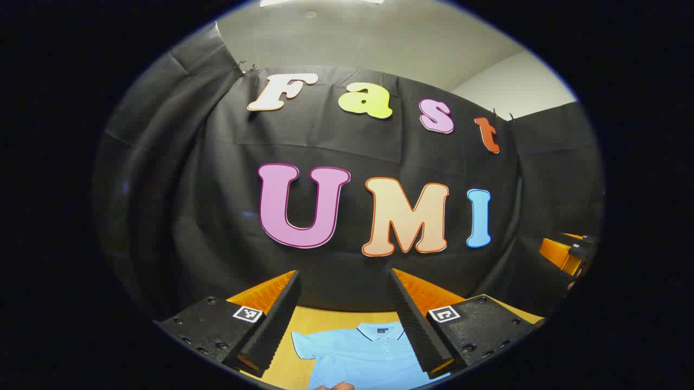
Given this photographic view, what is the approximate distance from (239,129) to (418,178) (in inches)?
28.86

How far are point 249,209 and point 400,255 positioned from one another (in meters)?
0.533

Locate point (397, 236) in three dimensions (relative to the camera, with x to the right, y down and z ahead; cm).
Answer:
(16.0, 13.9, 52.3)

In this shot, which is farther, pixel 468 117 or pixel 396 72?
pixel 396 72

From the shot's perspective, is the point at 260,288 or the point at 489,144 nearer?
the point at 260,288

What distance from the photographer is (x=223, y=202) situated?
519 millimetres

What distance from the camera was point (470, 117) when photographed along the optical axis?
2.110ft

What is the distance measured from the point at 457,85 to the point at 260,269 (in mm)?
2769

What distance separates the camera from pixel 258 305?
0.264 ft

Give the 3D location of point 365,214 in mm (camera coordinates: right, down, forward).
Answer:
(57, 57, 531)

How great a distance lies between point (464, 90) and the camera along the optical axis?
134.3 centimetres

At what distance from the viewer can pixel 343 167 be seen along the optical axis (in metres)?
0.555

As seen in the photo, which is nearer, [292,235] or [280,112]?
[292,235]

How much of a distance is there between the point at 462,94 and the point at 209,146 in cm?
246.3

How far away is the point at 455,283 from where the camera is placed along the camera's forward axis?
0.521 m

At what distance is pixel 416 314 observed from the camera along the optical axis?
0.073 meters

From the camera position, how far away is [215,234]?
511 millimetres

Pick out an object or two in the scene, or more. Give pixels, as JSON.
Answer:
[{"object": "shirt", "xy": [360, 355]}, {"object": "ceiling", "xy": [368, 38]}]
